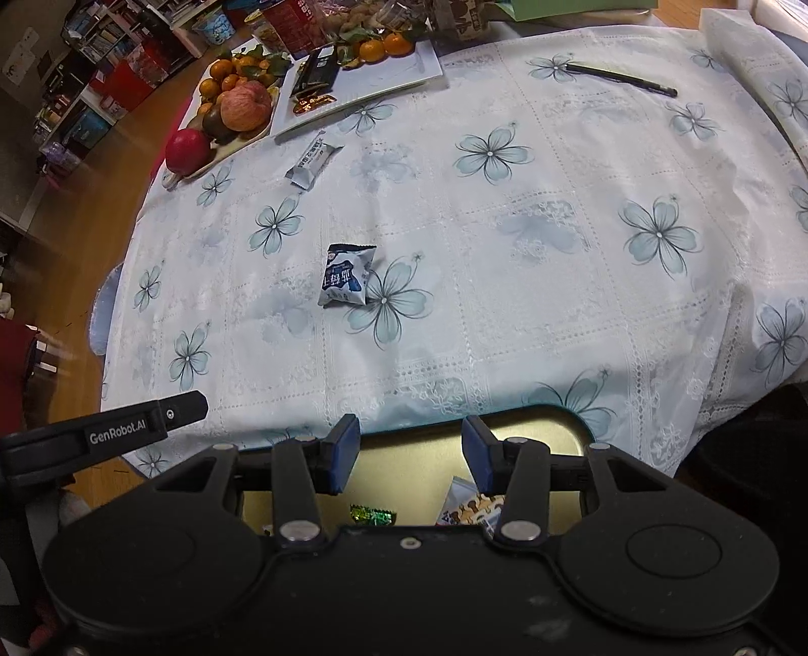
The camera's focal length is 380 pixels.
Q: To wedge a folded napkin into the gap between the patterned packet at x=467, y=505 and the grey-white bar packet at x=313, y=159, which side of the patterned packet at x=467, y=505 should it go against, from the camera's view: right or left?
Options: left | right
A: left
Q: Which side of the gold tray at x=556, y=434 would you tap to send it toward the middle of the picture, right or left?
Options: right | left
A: right
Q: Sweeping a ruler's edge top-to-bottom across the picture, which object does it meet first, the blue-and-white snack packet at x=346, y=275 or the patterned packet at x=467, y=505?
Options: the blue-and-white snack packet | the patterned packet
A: the blue-and-white snack packet
